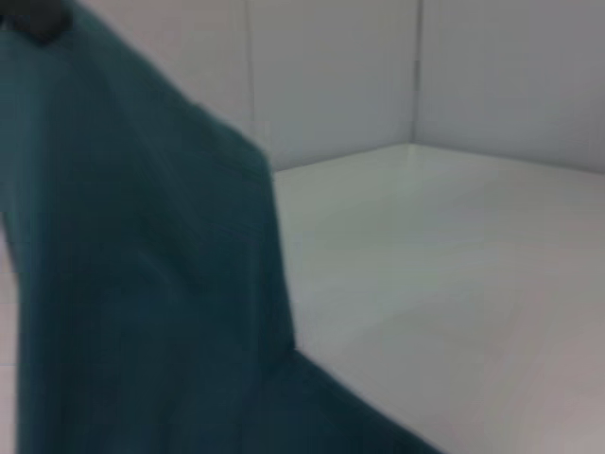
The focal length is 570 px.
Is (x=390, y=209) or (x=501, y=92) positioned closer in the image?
(x=390, y=209)

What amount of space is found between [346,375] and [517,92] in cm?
69.4

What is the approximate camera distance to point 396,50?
0.975 metres

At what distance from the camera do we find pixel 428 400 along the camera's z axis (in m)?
0.346

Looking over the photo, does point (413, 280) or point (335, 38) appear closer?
point (413, 280)

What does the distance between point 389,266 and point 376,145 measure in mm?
507

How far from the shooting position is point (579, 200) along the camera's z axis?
2.419 feet

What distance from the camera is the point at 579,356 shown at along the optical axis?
39.3cm

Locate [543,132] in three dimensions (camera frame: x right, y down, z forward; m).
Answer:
(0.365, -0.148, 0.897)

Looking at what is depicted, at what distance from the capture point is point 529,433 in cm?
31.7

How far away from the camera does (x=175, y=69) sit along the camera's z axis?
73.0 cm

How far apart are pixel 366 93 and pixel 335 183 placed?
0.205 meters

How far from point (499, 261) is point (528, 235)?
0.091 meters

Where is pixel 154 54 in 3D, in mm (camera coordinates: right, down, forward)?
(-188, -213, 707)

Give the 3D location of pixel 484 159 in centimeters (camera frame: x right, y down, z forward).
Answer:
(29.6, -11.6, 96.8)

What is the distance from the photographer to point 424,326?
1.419 feet

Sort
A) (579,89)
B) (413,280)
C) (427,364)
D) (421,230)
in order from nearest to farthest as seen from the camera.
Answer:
(427,364), (413,280), (421,230), (579,89)

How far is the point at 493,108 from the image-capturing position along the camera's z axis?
0.946 m

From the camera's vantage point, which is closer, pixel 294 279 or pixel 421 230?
pixel 294 279

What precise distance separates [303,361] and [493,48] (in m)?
0.720

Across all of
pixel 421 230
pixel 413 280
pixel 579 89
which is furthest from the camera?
pixel 579 89

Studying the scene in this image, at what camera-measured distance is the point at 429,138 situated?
1.053 metres

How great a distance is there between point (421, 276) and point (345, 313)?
103mm
